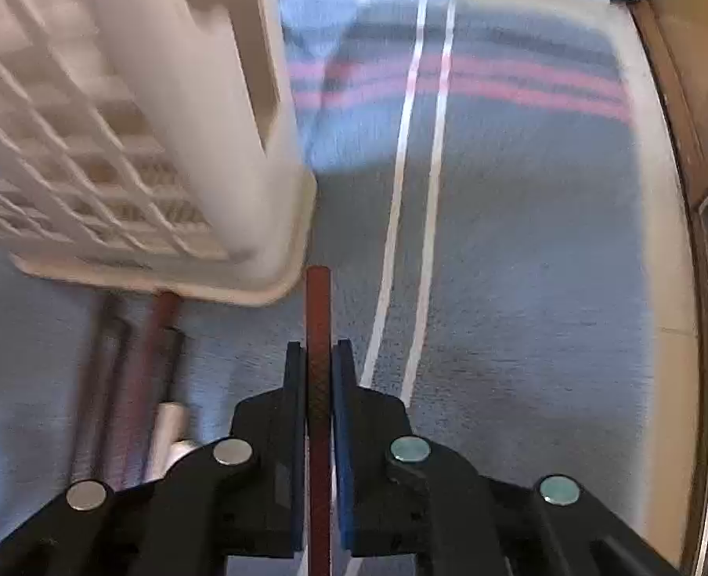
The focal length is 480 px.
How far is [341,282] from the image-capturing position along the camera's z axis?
16.6 centimetres

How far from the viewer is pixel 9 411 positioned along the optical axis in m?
0.151

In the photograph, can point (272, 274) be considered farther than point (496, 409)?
Yes

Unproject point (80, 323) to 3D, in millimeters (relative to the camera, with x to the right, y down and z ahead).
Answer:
(-106, 16, 167)

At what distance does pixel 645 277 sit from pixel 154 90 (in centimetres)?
15.9

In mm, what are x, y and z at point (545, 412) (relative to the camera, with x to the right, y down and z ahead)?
(58, 39, 136)

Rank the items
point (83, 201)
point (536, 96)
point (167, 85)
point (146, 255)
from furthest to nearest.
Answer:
point (536, 96), point (146, 255), point (83, 201), point (167, 85)

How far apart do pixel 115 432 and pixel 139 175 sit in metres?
0.093

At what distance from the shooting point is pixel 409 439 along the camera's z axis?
8.4 centimetres

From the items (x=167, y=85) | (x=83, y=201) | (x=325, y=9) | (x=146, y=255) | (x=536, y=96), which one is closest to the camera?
(x=167, y=85)

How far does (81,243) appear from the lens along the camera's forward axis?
0.482 feet

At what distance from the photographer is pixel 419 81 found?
0.187 meters

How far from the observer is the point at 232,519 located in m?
0.069

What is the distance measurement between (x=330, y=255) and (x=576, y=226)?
0.089 meters

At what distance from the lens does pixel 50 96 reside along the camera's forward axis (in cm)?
8.1

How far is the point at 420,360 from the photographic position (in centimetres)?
15.0

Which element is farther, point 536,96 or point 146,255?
point 536,96

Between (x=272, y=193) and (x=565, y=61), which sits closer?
(x=272, y=193)

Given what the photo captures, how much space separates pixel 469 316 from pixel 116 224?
0.370ft

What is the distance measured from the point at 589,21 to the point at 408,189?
106.7cm

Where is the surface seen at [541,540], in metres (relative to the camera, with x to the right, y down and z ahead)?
(0.029, 0.039, 0.063)

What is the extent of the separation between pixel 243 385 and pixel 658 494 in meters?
0.629

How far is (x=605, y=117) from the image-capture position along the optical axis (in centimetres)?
17.5
